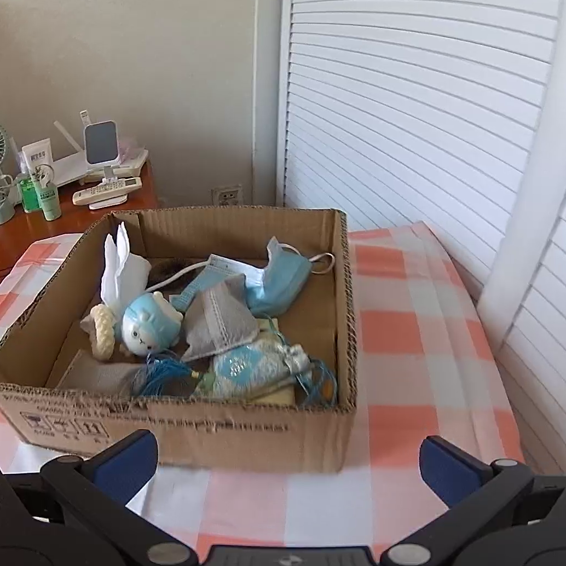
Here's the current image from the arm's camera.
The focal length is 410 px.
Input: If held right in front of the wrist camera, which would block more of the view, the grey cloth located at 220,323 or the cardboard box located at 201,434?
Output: The cardboard box
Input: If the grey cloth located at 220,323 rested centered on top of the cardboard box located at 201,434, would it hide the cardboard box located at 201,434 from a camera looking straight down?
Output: No
